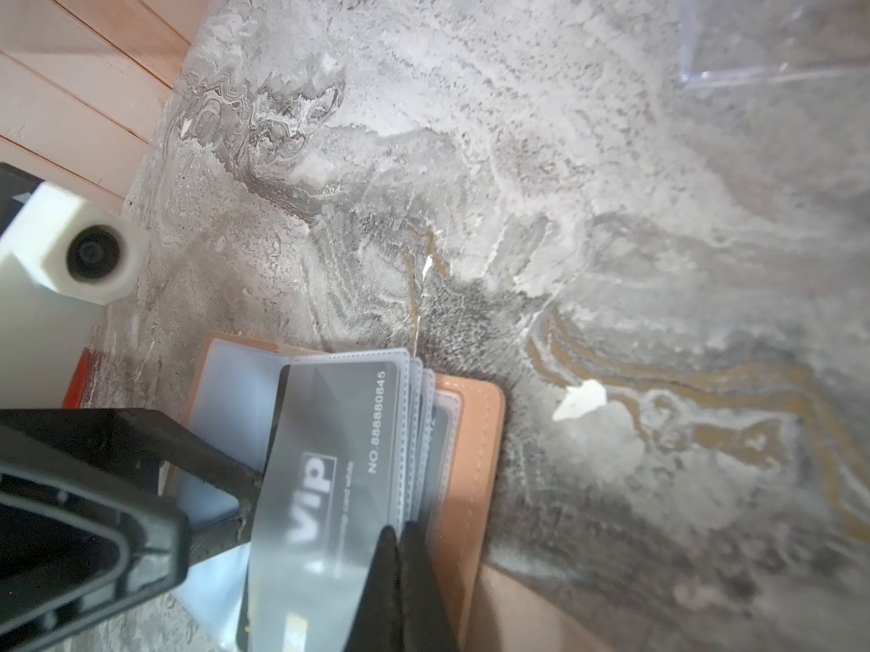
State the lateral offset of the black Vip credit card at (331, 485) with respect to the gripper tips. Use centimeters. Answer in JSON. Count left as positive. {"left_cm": 1.9}
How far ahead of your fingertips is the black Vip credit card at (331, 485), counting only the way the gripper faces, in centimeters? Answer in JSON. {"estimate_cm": 2.2}
